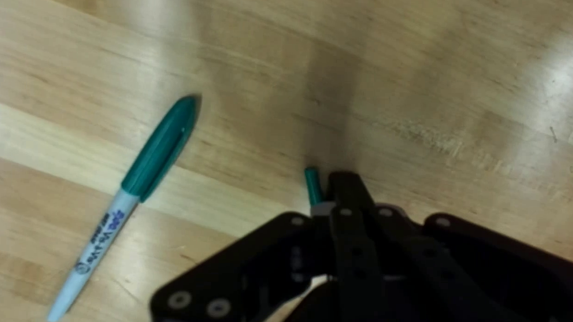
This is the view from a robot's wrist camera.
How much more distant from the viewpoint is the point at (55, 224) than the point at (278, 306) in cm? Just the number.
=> 6.3
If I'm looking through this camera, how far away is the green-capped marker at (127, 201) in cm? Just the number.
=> 15.9
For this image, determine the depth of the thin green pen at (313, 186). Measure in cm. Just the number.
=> 16.2
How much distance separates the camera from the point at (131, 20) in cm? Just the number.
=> 14.7
